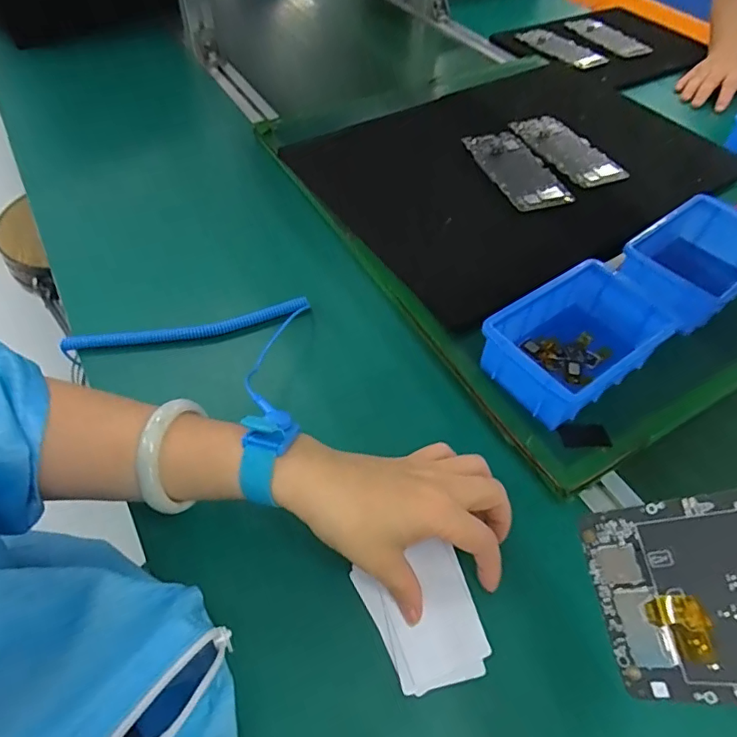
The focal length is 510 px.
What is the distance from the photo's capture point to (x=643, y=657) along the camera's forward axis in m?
0.205

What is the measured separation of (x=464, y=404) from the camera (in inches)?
22.31

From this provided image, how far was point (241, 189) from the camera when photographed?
86.4 centimetres

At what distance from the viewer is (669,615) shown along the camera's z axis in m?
0.199

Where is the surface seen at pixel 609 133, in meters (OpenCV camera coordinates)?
(0.340, -0.330, 0.719)

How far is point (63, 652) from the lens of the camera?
238 mm

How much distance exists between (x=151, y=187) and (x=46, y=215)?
0.283 metres

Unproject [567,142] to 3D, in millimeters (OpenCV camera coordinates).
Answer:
(256, -291, 657)

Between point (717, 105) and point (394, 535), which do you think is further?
point (717, 105)

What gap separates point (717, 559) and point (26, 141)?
1238 mm

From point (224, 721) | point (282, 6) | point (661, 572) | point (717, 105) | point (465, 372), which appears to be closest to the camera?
point (661, 572)

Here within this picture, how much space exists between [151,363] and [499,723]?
16.92 inches

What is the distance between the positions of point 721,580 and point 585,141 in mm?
621

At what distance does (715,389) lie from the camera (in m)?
0.445

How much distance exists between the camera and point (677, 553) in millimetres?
201

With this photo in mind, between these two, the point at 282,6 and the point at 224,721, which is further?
the point at 282,6

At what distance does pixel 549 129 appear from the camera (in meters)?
0.669

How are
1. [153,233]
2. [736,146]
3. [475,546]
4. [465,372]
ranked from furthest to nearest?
[153,233], [736,146], [465,372], [475,546]

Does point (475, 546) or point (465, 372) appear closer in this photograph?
point (475, 546)

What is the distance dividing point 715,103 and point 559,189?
1.326 feet

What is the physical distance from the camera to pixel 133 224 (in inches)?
45.14

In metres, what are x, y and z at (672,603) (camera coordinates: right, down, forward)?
(0.118, 0.092, 0.199)

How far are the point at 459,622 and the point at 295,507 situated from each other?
0.467 feet
